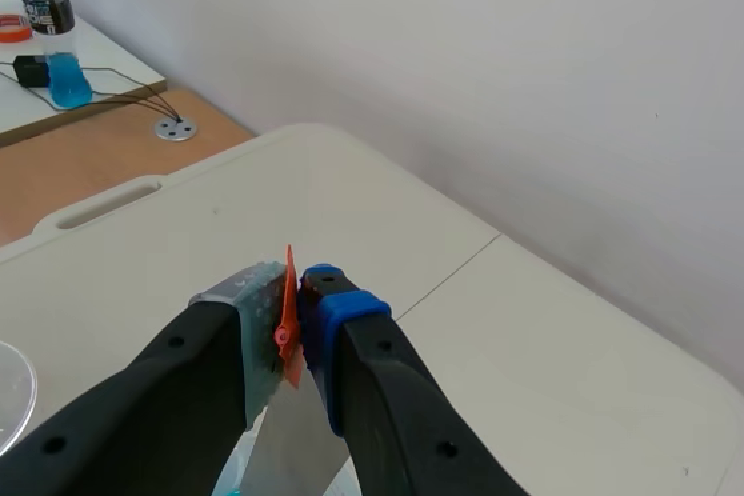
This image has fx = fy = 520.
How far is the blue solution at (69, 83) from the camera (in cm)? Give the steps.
Real size ≈ 8.8 cm
Edge pixels: (67, 54), (72, 107)
Apparent size = sqrt((72 - 67)^2 + (107 - 54)^2) = 53 px
Distance = focal length * real size / apparent size = 520 * 8.8 / 53 = 86.3 cm
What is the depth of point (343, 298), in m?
0.11
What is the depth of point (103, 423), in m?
0.07
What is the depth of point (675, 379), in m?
0.43
